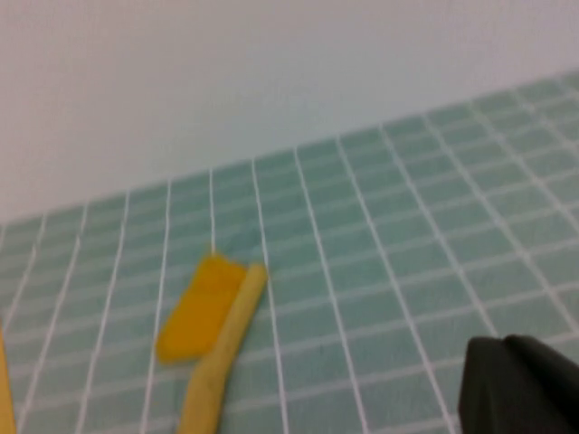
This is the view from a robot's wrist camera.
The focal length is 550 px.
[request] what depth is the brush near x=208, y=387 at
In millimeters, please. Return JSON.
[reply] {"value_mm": 353}
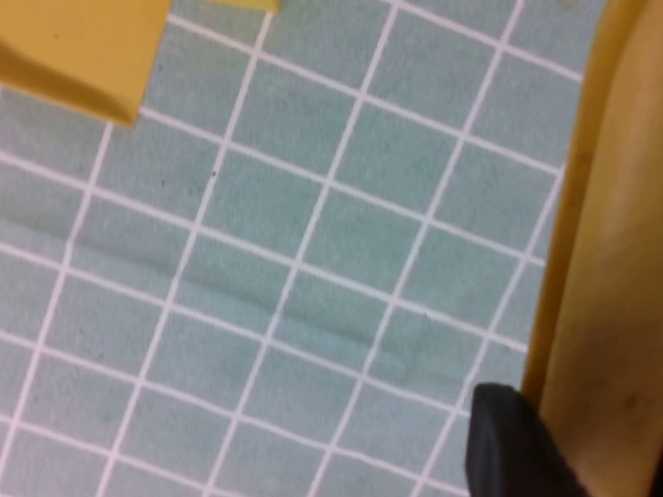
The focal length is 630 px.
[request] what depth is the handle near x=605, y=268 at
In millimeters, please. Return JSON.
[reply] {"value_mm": 89}
